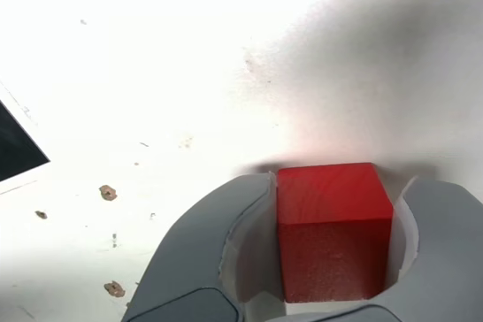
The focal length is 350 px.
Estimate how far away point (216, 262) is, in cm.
8.5
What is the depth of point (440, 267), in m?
0.072
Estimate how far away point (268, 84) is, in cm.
12.7
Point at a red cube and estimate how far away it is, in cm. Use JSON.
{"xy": [333, 228], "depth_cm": 11.4}
